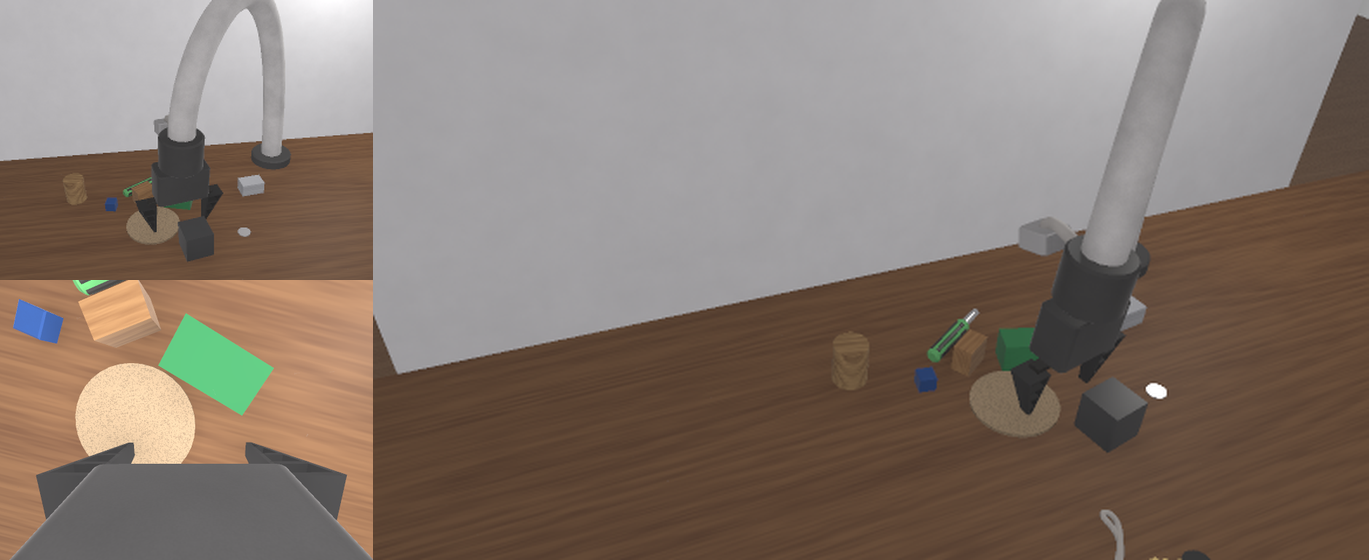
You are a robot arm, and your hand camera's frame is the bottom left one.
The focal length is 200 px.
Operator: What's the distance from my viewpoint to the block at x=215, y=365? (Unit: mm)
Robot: Roughly 121 millimeters from the viewpoint.
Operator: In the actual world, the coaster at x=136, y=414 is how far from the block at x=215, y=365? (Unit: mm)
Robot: About 76 millimeters, straight-line.
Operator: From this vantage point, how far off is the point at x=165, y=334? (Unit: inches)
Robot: I'd say 6 inches.
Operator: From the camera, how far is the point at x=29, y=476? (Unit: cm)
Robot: Close to 19 centimeters.
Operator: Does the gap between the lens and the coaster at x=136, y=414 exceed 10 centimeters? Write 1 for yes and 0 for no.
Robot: 1
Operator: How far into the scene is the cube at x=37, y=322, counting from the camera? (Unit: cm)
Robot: The depth is 14 centimeters.
